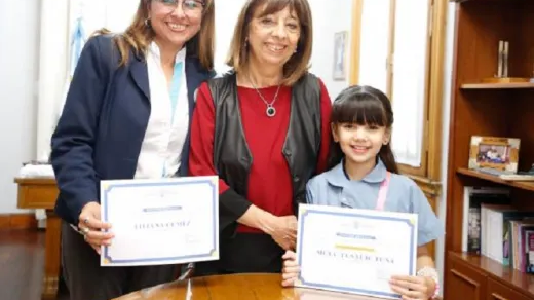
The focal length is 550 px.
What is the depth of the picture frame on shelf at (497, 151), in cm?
229.7
